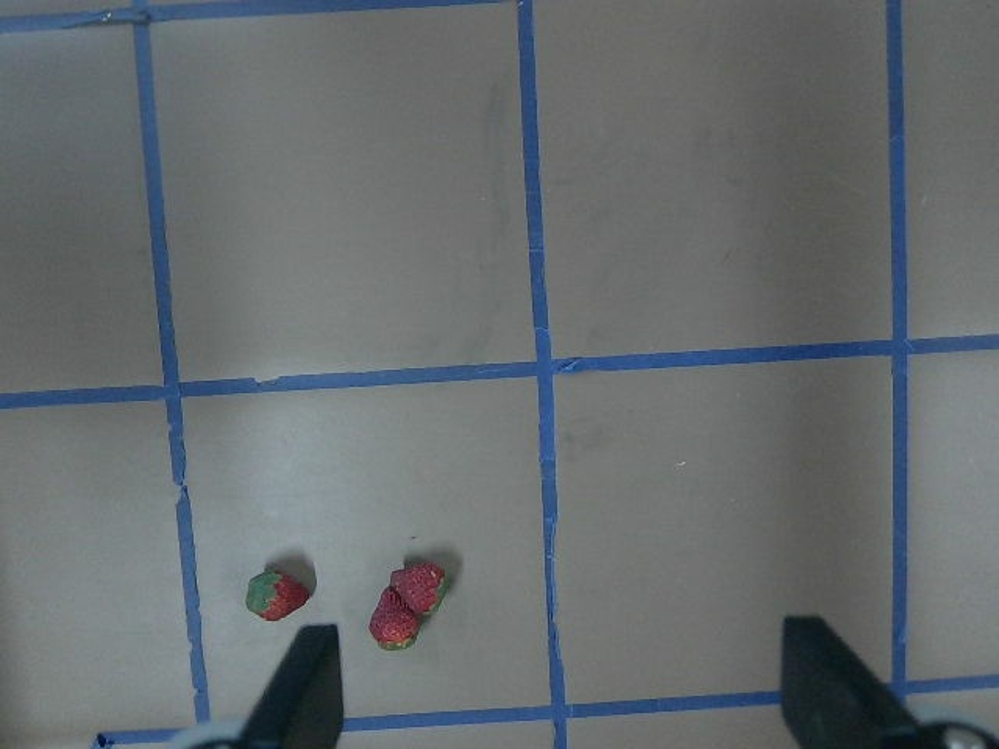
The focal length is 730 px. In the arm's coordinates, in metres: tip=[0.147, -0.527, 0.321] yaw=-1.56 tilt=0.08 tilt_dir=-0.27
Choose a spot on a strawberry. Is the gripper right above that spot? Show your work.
Strawberry: pixel (394, 624)
Going straight down, the gripper lands at: (514, 451)
Error right in the picture: about -0.080 m
Error up in the picture: about -0.107 m
Picture right, in the arm's axes = (cos(yaw), sin(yaw)) = (cos(-1.56), sin(-1.56)) = (0.011, -1.000)
Picture up, in the arm's axes = (-sin(yaw), cos(yaw)) = (1.000, 0.011)
Move = error right * picture right + error up * picture up = -0.080 * (0.011, -1.000) + (-0.107) * (1.000, 0.011) = (-0.108, 0.079) m
New position = tip + move = (0.147, -0.527) + (-0.108, 0.079) = (0.039, -0.448) m
Length of the move = sqrt((-0.108)^2 + 0.079^2) = 0.134 m
Lined up (within 0.02 m)? 0.134 >= 0.02, so no
